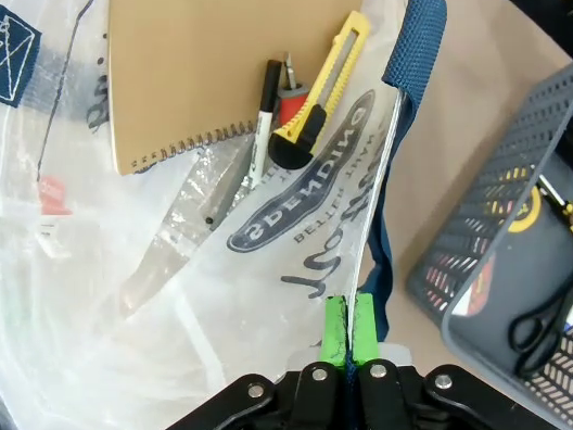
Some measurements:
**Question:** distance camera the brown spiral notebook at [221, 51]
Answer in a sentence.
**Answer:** Relative to the camera, the brown spiral notebook at [221, 51] sits at a depth of 10.1 inches.

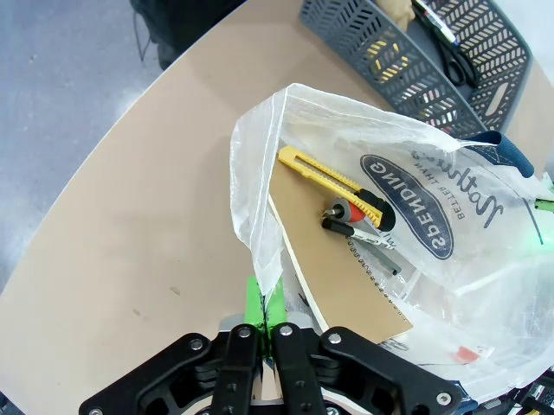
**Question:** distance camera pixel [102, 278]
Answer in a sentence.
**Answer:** Relative to the camera, pixel [102, 278] sits at a depth of 13.5 inches.

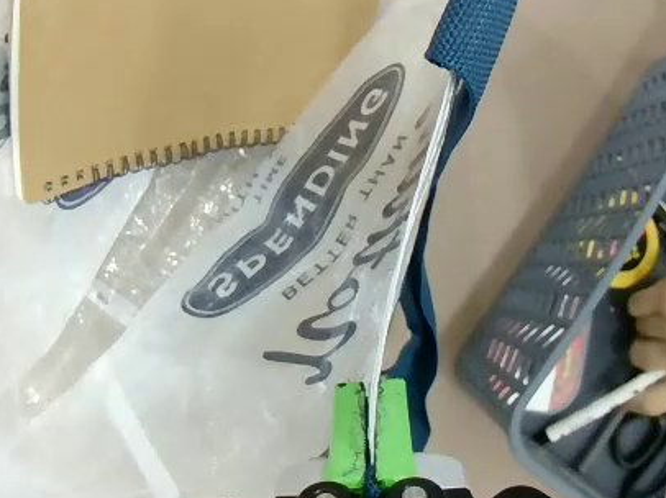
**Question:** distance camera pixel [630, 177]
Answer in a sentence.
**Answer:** Relative to the camera, pixel [630, 177] sits at a depth of 12.1 inches.

